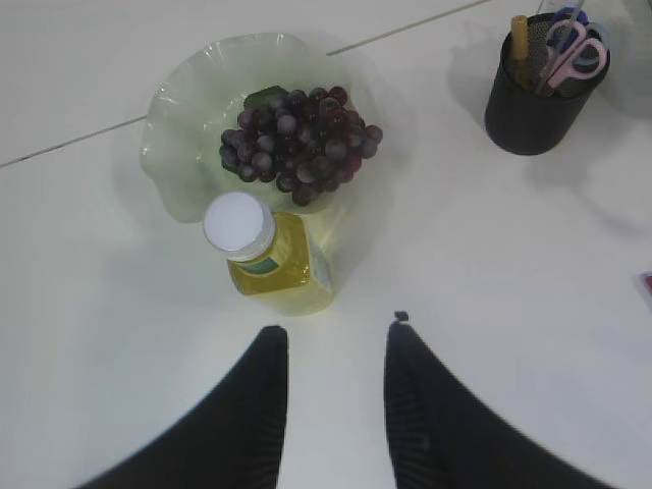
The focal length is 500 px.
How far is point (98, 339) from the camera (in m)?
0.508
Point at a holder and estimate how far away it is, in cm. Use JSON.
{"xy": [540, 93], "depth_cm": 43.7}
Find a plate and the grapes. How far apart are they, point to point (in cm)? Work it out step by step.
Plate: pixel (168, 113), depth: about 52.4 cm
Grapes: pixel (294, 148), depth: about 46.4 cm
Difference across the image: about 14.3 cm
Depth difference = 52.4 - 46.4 = 6.0 cm
Straight-line distance = sqrt(difference across the image^2 + depth difference^2) = sqrt(14.3^2 + 6.0^2) = 15.5 cm
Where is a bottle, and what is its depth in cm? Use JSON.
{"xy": [266, 251], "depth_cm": 31.6}
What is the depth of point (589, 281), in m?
0.446
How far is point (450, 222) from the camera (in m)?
0.484
